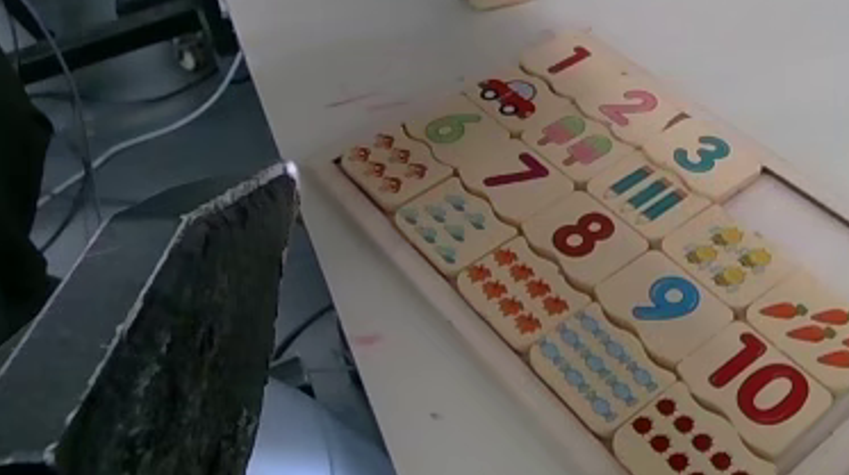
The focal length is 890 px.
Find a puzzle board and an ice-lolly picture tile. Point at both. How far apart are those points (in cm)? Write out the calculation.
Puzzle board: pixel (713, 342), depth ≈ 25.4 cm
Ice-lolly picture tile: pixel (588, 360), depth ≈ 25.3 cm
Offset in the image plane ≈ 3.6 cm
Depth offset = 25.4 − 25.3 = 0.1 cm
Total distance = √(offset in the image plane² + depth offset²) = √(3.6² + 0.1²) = 3.6 cm
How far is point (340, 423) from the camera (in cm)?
50.3
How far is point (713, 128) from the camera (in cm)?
32.4
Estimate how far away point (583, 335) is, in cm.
25.9
